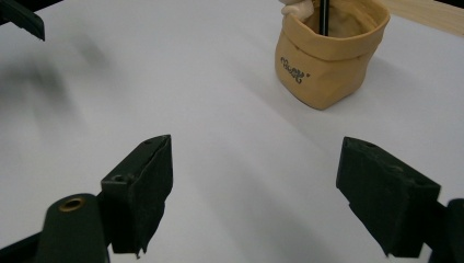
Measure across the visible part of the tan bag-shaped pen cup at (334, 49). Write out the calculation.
Actual span ~ 7.5 cm
Edges: (282, 26), (367, 64)
Span in the image = sqrt((367 - 282)**2 + (64 - 26)**2) = 93 px
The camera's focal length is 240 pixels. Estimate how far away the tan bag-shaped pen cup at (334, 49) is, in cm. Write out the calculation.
Depth = focal length * actual span / span in the image = 240 * 7.5 / 93 = 19.4 cm
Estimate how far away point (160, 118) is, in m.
0.249
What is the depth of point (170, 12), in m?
0.373
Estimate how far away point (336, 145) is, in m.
0.201
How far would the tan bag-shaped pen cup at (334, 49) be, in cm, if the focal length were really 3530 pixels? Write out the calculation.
Depth = focal length * actual span / span in the image = 3530 * 7.5 / 93 = 284.7 cm
